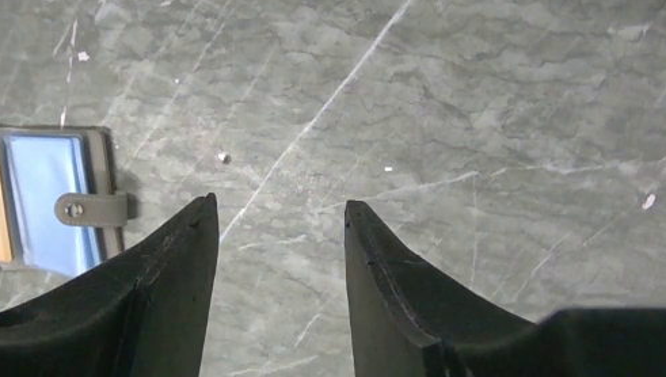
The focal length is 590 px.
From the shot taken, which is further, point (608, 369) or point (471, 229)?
point (471, 229)

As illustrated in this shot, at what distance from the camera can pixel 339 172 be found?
1.102ft

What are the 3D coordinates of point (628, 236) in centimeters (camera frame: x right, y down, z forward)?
(14.8, 2.4, 30.7)

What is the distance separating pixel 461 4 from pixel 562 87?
64mm

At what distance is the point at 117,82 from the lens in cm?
35.5

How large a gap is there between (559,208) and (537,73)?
7.1 centimetres

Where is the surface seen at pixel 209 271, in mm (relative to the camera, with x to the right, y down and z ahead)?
(-28, 19, 135)

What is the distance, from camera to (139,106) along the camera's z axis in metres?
0.356

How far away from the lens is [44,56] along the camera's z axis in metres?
0.364

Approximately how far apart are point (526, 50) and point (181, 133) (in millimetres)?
202

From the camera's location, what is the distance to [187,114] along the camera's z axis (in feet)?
1.147

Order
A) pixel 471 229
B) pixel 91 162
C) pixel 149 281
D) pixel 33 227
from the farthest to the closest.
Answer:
1. pixel 33 227
2. pixel 91 162
3. pixel 471 229
4. pixel 149 281

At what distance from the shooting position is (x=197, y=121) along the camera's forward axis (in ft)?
1.145

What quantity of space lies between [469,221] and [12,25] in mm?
310

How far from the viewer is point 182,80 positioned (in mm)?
343

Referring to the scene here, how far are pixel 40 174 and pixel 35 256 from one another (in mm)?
64

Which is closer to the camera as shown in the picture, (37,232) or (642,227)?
(642,227)

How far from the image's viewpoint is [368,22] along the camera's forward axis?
30.5 centimetres

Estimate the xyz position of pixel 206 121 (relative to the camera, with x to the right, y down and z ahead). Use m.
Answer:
(-0.076, -0.040, 0.348)

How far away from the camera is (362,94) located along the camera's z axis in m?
0.318

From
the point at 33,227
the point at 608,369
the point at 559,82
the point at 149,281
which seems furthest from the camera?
the point at 33,227

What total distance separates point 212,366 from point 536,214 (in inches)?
9.20
